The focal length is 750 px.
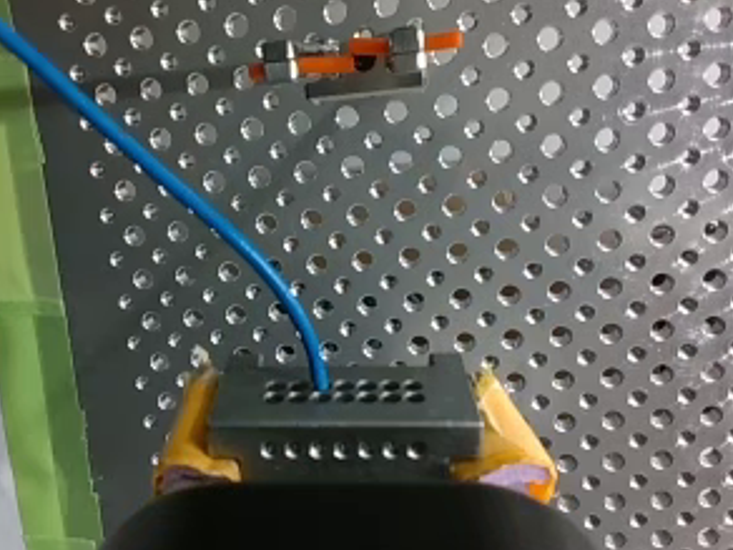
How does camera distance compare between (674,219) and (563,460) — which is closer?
(674,219)

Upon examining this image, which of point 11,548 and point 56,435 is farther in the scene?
point 11,548

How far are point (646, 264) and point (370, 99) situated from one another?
0.429ft

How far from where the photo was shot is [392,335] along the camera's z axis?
13.07 inches

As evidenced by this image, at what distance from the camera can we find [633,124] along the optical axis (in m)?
0.300

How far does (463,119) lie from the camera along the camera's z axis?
30.5cm

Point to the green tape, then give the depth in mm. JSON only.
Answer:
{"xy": [11, 237], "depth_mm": 336}

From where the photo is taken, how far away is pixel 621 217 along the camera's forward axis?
1.016 ft

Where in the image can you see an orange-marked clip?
(342,59)

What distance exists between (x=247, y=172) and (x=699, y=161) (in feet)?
0.590

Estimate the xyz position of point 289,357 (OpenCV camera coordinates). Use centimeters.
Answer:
(-3.5, 3.8, 34.2)

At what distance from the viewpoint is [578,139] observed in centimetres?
30.3

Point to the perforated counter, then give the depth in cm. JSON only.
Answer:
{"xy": [628, 302], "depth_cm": 31.9}

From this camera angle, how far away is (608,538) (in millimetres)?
352

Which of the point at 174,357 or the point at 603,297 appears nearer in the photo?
the point at 603,297

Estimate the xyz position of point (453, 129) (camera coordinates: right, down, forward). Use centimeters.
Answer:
(3.5, -5.8, 30.6)

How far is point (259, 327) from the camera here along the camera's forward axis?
337 mm

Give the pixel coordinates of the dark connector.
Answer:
[350, 425]

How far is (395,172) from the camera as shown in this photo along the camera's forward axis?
31.3 cm

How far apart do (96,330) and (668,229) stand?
252mm

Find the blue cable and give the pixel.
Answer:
[176, 184]

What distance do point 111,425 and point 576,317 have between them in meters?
0.220
